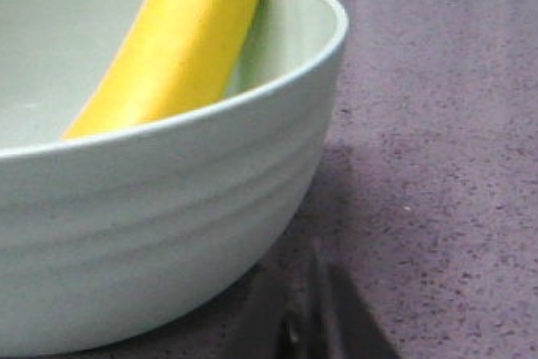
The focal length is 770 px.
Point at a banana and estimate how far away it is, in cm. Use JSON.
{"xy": [173, 63], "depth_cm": 28.6}
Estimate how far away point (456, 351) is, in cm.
24.7
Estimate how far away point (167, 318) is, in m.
0.23
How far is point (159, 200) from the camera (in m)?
0.19
